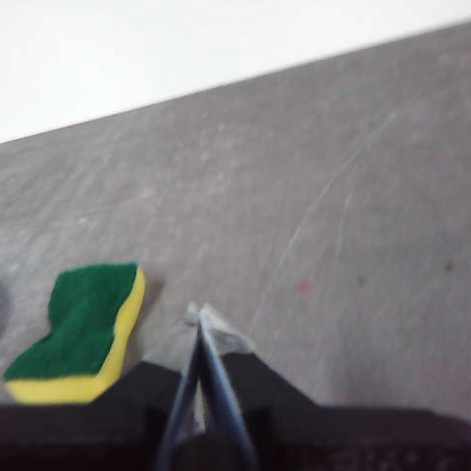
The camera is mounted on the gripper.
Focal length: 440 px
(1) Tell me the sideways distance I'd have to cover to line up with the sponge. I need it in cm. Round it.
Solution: left 8
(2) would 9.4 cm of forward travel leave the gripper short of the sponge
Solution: Yes.
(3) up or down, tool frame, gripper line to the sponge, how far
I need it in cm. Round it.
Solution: down 9
